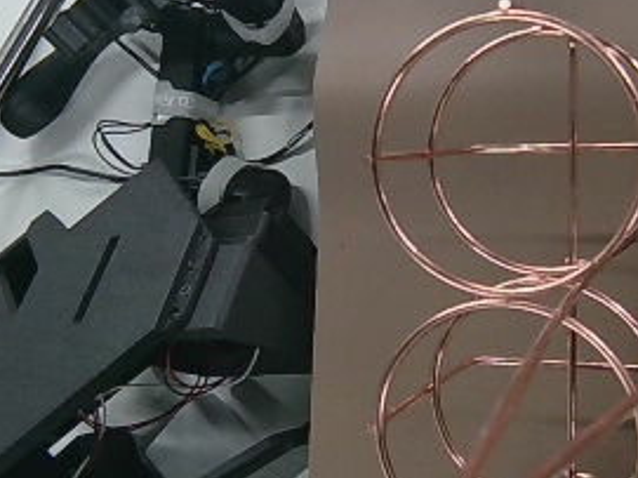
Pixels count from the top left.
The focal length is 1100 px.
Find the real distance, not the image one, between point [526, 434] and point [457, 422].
Around 3.3 centimetres.

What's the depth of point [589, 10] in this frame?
Approximately 48.6 centimetres.

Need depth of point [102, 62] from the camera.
Around 72.5 centimetres.

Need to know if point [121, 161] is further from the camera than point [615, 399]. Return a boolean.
true

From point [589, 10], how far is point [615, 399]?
Approximately 17.3 centimetres.

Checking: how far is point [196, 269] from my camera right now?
54.2 centimetres or so.

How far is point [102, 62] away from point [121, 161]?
Close to 6.9 centimetres.

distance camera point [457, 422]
It's about 50.6 centimetres away.

